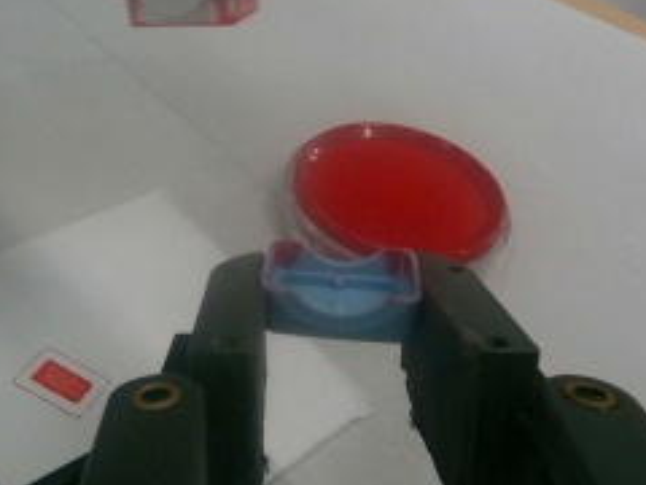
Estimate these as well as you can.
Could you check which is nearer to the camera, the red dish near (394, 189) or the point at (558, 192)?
red dish near (394, 189)
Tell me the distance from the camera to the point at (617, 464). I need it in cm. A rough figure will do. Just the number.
6
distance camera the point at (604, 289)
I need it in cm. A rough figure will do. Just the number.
21
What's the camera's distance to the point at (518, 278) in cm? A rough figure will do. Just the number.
20
